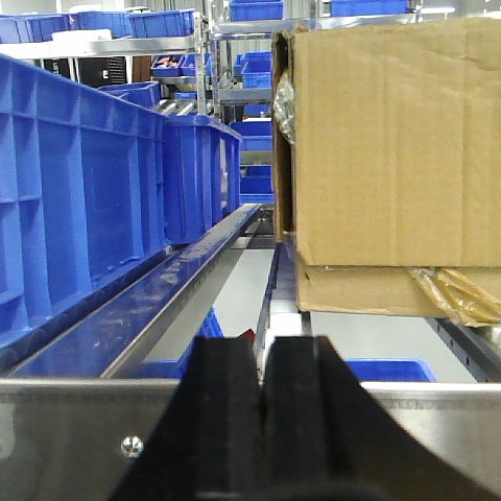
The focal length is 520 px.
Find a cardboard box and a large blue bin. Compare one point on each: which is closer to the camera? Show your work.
Cardboard box: at (442, 151), depth ~ 32.4 cm
Large blue bin: at (200, 146), depth ~ 66.5 cm
Compare the depths: 32.4 < 66.5
Closer: cardboard box
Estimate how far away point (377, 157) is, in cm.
33.2
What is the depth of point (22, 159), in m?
0.300
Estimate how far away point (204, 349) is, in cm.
10.6
